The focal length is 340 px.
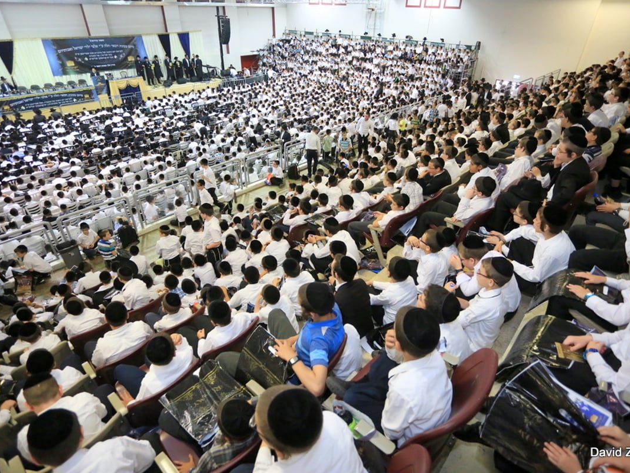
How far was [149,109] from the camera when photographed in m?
17.4

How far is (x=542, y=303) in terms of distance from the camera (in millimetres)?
2787

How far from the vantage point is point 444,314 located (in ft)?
7.10

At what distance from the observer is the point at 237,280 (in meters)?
4.37

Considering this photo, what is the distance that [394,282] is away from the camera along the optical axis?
2.84 meters

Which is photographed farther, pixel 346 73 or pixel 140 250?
pixel 346 73

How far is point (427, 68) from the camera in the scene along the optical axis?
1864 cm

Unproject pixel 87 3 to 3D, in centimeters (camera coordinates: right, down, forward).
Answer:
(-1300, -1327, 1976)

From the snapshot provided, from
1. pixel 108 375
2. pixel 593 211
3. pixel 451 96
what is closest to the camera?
pixel 108 375

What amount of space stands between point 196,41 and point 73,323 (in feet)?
87.5

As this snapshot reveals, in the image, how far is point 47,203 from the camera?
8.06 metres

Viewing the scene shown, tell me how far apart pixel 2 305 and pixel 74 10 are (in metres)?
22.3

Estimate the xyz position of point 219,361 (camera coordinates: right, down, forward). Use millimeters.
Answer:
(-700, 924, 2540)

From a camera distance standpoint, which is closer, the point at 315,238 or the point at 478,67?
the point at 315,238

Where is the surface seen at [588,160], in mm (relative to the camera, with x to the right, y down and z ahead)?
(3286, -908, 4047)

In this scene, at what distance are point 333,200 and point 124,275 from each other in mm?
3525

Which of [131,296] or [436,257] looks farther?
[131,296]

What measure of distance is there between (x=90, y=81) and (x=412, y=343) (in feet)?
82.3

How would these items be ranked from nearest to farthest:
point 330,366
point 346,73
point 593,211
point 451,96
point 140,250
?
point 330,366 → point 593,211 → point 140,250 → point 451,96 → point 346,73

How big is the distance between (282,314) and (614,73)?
1193cm

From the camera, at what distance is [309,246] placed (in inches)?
180

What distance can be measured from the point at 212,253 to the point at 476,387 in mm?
4593

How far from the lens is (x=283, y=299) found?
10.2ft
